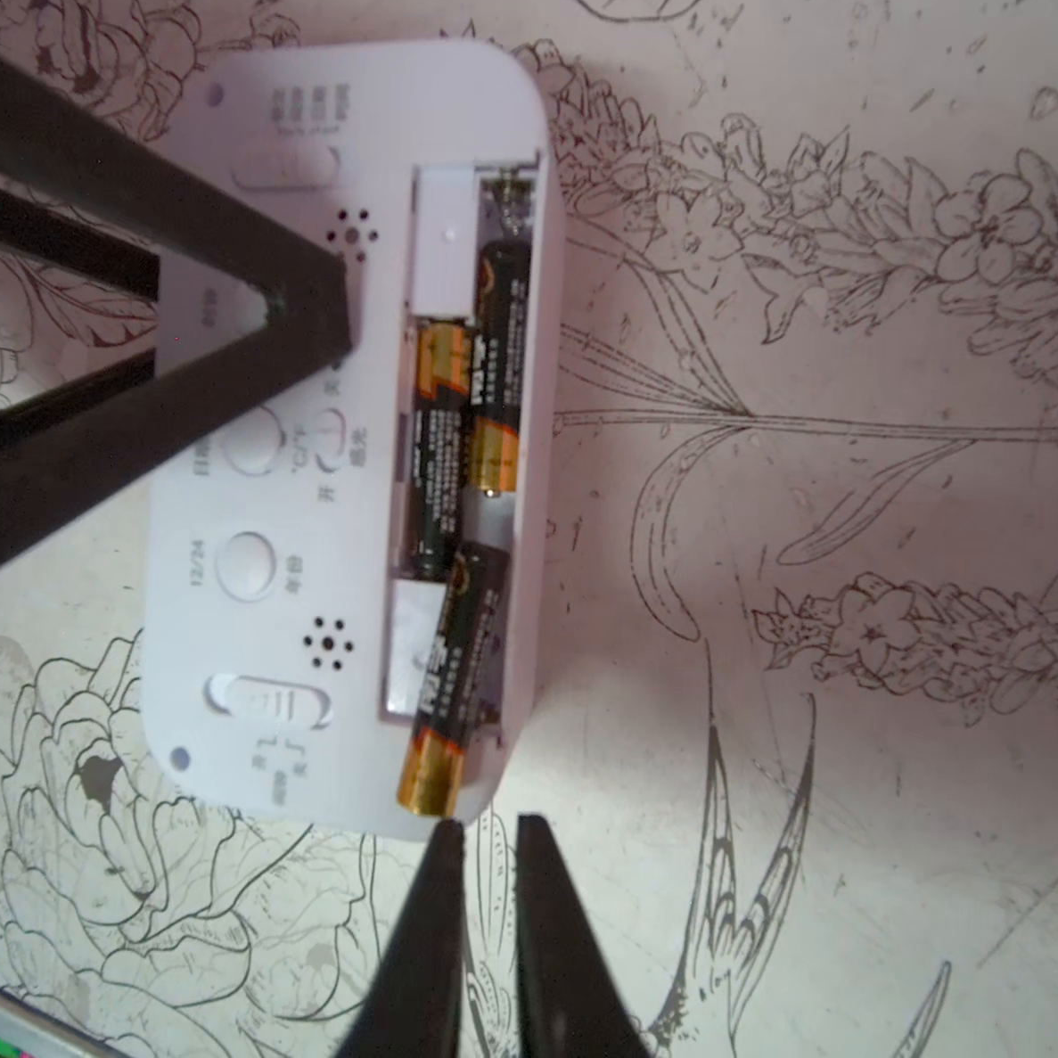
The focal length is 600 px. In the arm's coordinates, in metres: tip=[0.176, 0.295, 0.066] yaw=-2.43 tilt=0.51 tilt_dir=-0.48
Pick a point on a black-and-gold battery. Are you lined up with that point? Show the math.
Black-and-gold battery: at (505, 258)
Where the gripper would land: (539, 730)
Error right in the image ~ -0.001 m
Error up in the image ~ 0.094 m
Image right, in the arm's axes = (cos(yaw), sin(yaw)) = (cos(-2.43), sin(-2.43)) = (-0.757, -0.653)
Image up, in the arm's axes = (-sin(yaw), cos(yaw)) = (0.653, -0.757)
Move = error right * image right + error up * image up = -0.001 * (-0.757, -0.653) + 0.094 * (0.653, -0.757) = (0.062, -0.071) m
New position = tip + move = (0.176, 0.295) + (0.062, -0.071) = (0.238, 0.224) m
Distance to move = sqrt(0.062**2 + (-0.071)**2) = 0.094 m
Lined up (within 0.02 m)? 0.094 >= 0.02, so no
